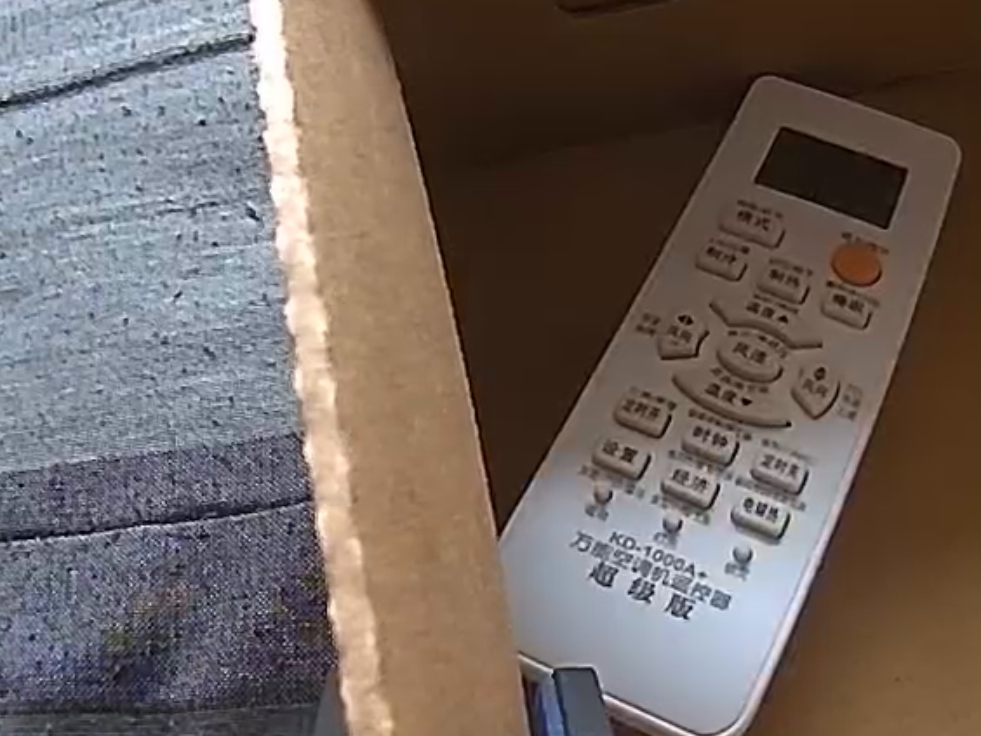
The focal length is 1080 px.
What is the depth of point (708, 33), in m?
0.200
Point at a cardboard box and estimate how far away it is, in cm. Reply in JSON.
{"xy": [362, 481], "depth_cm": 8.0}
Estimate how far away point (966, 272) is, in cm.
19.5
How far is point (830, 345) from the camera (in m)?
0.176
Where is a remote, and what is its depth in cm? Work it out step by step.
Position in the image: (720, 411)
Edges: (605, 349), (859, 462)
Apparent size = √((859 - 605)² + (462 - 349)²) = 278 px
Actual size ≈ 4.7 cm
Distance = focal length · actual size / apparent size = 1080 · 4.7 / 278 = 18.3 cm
